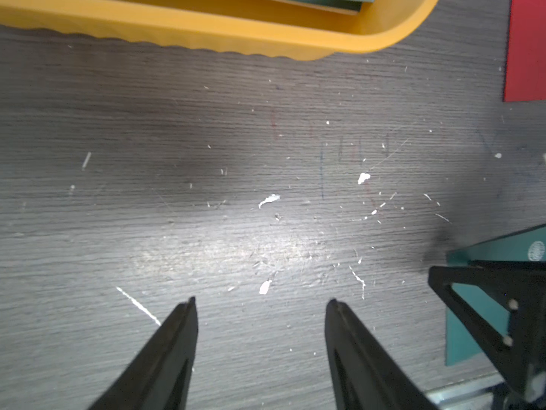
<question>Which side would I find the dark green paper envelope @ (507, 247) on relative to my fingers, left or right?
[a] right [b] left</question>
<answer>[a] right</answer>
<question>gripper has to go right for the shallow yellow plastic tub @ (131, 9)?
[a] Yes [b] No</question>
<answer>[b] No</answer>
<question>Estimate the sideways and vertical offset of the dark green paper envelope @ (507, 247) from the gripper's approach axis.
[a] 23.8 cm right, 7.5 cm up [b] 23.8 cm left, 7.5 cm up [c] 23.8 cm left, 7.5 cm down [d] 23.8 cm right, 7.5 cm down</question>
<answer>[d] 23.8 cm right, 7.5 cm down</answer>
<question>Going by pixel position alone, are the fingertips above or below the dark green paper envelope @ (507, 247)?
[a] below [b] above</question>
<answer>[a] below</answer>
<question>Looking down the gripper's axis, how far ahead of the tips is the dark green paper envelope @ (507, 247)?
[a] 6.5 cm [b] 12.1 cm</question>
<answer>[b] 12.1 cm</answer>
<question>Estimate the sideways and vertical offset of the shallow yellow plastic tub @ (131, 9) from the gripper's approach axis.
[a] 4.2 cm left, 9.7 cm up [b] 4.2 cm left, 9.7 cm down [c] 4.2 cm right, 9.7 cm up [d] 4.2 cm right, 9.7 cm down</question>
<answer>[a] 4.2 cm left, 9.7 cm up</answer>
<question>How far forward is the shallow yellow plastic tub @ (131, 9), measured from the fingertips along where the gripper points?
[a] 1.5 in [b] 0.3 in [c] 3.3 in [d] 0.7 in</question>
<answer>[a] 1.5 in</answer>
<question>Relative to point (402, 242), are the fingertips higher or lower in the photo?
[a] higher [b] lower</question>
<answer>[b] lower</answer>
